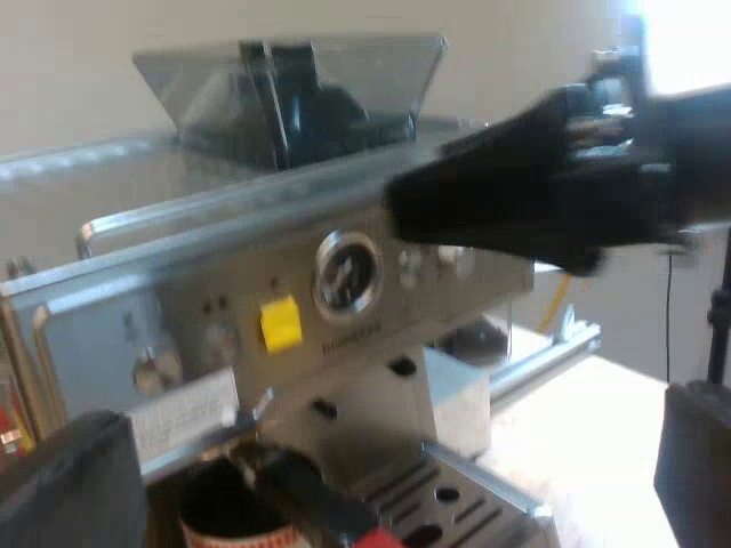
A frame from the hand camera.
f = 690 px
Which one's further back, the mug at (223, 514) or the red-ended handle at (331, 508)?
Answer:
the mug
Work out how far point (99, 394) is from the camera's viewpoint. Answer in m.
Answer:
0.274 m
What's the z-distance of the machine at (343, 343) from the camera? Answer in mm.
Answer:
353 mm
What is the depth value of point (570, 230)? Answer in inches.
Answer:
10.2 in
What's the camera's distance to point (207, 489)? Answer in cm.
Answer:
42.0 cm
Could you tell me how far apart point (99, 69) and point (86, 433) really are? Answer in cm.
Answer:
70.1 cm
